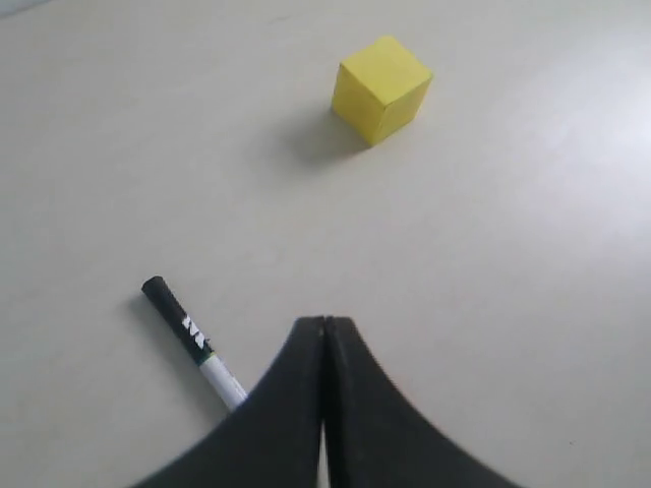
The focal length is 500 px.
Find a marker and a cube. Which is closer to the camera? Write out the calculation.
Marker: pixel (188, 329), depth ≈ 37.0 cm
Cube: pixel (383, 88), depth ≈ 44.0 cm
Comparison: 37.0 < 44.0
Closer to the camera: marker
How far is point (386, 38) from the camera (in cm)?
47.3
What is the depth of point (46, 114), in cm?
45.1
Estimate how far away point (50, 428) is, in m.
0.34
